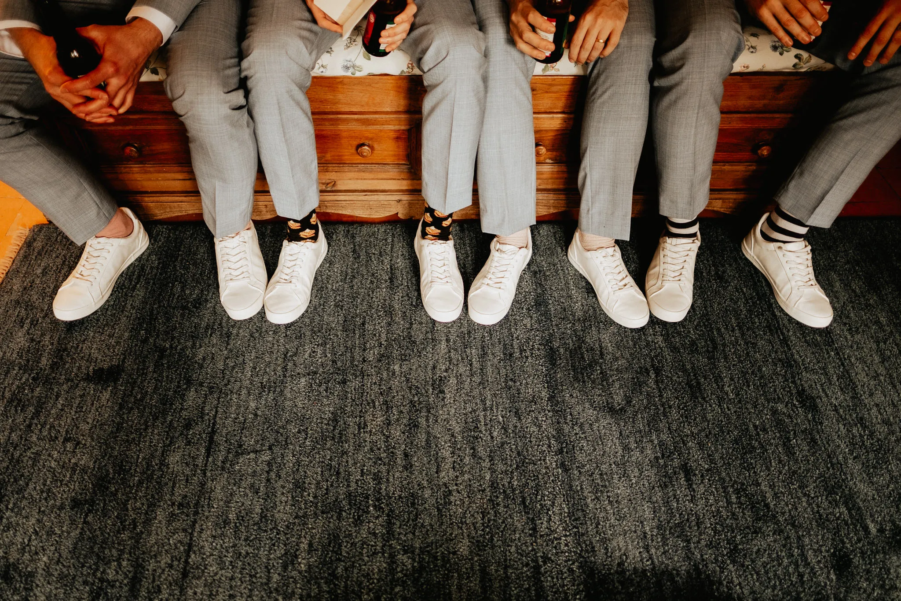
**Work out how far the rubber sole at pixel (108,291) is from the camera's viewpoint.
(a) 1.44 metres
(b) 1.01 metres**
a

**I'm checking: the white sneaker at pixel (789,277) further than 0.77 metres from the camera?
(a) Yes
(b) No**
a

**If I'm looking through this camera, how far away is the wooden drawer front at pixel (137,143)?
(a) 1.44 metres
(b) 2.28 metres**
a

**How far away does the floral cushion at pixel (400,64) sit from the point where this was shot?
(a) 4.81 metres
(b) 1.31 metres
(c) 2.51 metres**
b

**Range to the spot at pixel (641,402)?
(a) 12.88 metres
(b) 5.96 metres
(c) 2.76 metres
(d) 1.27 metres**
d

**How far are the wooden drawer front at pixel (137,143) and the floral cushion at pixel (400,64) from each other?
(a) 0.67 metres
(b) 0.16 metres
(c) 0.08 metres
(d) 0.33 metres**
a

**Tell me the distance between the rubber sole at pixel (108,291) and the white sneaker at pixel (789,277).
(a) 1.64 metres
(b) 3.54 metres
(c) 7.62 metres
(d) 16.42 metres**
a

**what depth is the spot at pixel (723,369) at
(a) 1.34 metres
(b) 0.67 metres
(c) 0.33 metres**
a

